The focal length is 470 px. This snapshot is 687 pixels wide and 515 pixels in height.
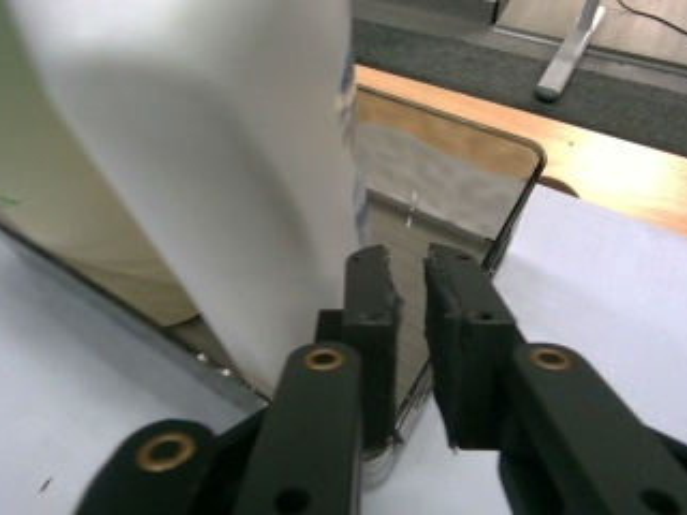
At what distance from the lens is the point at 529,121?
0.350 metres

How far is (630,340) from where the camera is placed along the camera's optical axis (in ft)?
0.738

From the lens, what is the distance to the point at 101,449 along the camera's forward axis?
221mm

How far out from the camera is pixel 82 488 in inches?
8.35

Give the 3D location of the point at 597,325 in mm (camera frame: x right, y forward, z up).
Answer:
(130, 231, -34)

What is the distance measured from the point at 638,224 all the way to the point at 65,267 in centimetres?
29.2

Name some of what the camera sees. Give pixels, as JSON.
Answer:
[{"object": "white bottle", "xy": [213, 140]}]

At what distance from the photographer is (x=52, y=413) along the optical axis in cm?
23.4

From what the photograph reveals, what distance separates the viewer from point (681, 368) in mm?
215

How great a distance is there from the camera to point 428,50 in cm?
145.4

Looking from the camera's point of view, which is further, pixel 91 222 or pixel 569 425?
pixel 91 222

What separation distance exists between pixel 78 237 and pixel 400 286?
0.499 ft

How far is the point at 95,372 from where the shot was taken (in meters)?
0.243

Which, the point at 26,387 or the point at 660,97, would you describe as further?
the point at 660,97

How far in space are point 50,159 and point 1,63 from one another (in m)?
0.032

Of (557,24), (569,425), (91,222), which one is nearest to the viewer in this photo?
(569,425)

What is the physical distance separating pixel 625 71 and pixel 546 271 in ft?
4.540

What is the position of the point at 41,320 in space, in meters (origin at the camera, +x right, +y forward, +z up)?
(-0.166, 0.264, -0.035)
